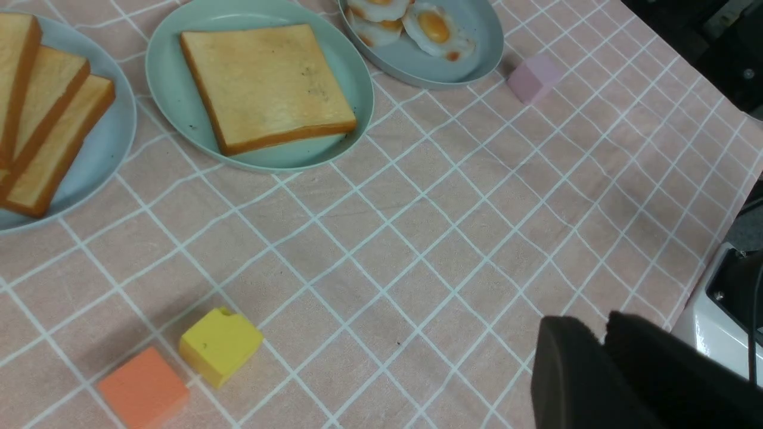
The toast near x=274, y=99 is approximately 11.7 centimetres in width.
